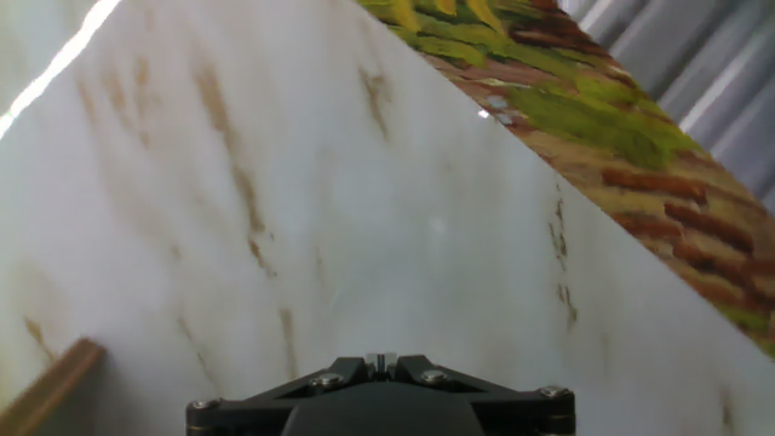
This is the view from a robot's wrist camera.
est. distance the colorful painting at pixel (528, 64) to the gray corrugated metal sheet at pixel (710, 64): 0.103m
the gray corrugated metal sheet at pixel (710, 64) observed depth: 0.314m
